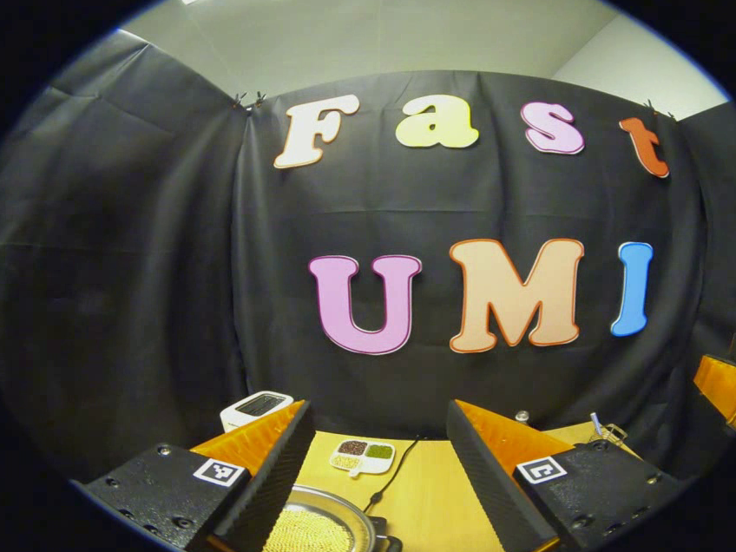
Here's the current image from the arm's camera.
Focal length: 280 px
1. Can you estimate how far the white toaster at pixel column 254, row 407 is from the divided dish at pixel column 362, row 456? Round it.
Roughly 31cm.
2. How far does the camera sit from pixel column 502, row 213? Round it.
I'd estimate 62cm.
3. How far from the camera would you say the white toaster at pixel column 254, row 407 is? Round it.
Maybe 60cm.
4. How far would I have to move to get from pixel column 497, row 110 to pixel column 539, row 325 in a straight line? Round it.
My estimate is 69cm.
